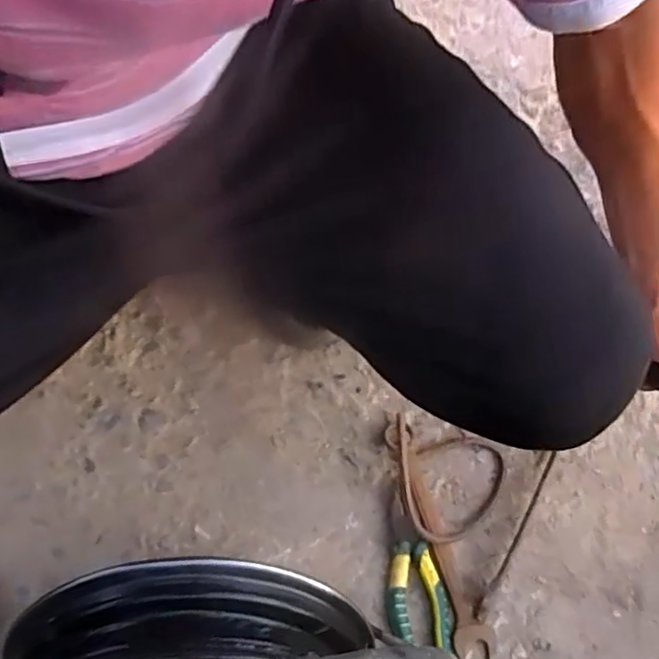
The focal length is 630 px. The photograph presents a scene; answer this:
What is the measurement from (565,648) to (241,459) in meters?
0.378

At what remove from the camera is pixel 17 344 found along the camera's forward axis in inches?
16.93

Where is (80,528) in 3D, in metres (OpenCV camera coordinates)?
(-0.251, 0.204, 0.607)

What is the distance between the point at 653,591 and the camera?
602mm

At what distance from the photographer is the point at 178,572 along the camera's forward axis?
1.255 ft

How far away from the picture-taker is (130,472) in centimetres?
64.2

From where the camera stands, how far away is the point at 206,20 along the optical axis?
28.1cm

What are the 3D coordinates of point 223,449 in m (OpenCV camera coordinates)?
(-0.113, 0.134, 0.658)

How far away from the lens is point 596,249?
1.297 ft

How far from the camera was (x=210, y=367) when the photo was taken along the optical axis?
0.699m

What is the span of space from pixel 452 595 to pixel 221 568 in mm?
302

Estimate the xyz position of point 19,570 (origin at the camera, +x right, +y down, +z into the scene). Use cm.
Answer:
(-30.3, 23.8, 58.0)

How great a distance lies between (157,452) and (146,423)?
35 millimetres

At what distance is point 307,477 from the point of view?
25.72 inches

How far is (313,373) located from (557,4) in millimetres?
424

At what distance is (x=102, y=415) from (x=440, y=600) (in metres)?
0.399

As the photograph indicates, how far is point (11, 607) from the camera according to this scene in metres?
0.563

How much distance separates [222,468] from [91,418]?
0.150m
